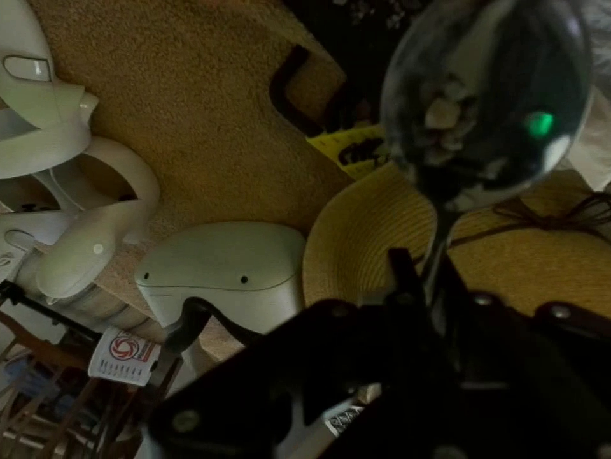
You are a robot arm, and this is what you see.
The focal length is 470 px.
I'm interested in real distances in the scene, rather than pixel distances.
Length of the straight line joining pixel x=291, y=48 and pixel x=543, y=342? Somewhere around 25.4 centimetres.
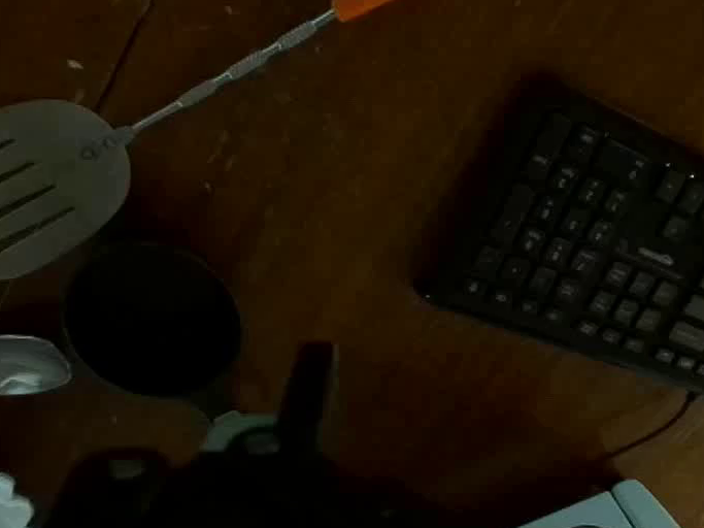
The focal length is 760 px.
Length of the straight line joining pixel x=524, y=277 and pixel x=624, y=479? Somewhere around 21.8 centimetres.
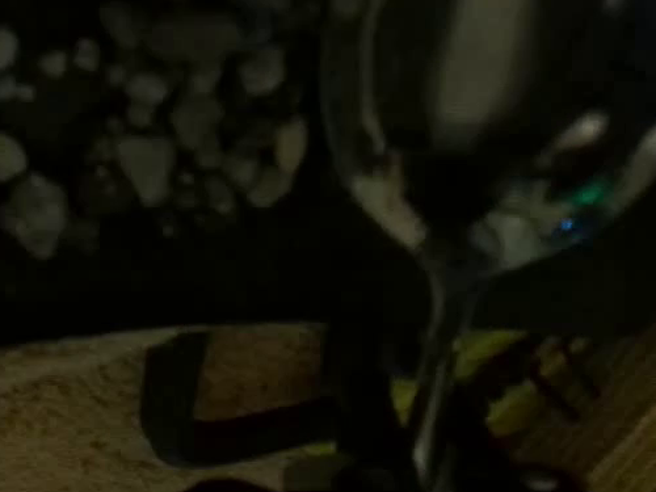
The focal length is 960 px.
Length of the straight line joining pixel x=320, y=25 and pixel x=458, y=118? Somewhere around 2.1 centimetres.
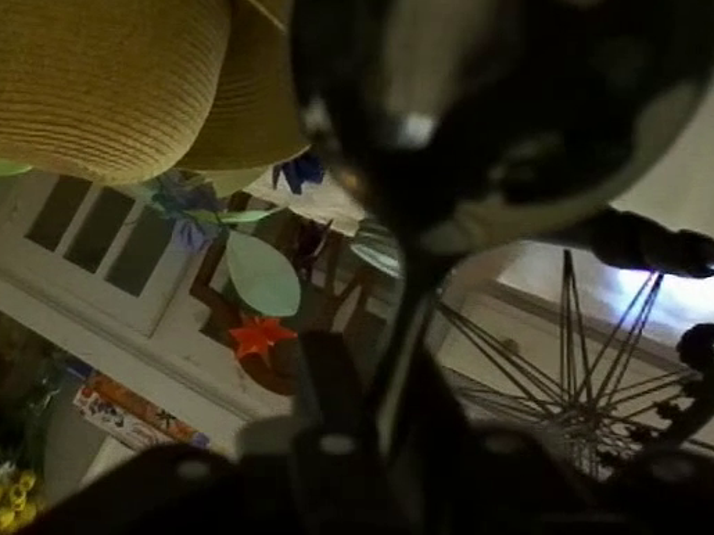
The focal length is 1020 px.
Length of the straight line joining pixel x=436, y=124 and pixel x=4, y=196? Somewhere around 221.0 centimetres.
